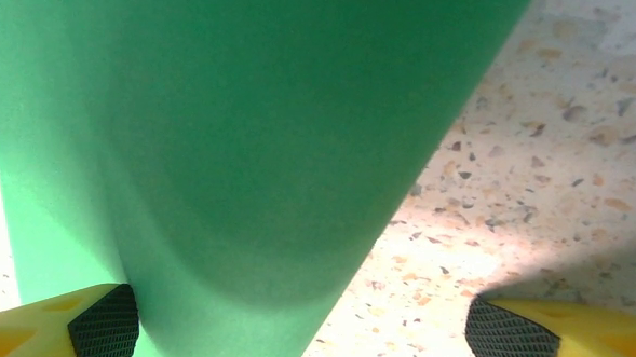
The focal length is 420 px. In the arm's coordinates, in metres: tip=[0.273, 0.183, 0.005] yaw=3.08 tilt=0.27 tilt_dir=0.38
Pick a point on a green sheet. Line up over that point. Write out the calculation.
Green sheet: pixel (228, 69)
Where the gripper would land: (313, 294)
Offset right in the image ≈ -0.014 m
Offset up in the image ≈ 0.052 m
Image right, in the arm's axes = (cos(yaw), sin(yaw)) = (cos(3.08), sin(3.08)) = (-0.998, 0.062)
Image up, in the arm's axes = (-sin(yaw), cos(yaw)) = (-0.062, -0.998)
Move = offset right · image right + offset up · image up = -0.014 · (-0.998, 0.062) + 0.052 · (-0.062, -0.998) = (0.011, -0.053) m
New position = tip + move = (0.273, 0.183) + (0.011, -0.053) = (0.284, 0.130) m
Distance to move = √(0.011² + (-0.053)²) = 0.054 m
Lined up to begin with (within 0.02 m)? 0.054 ≥ 0.02, so no
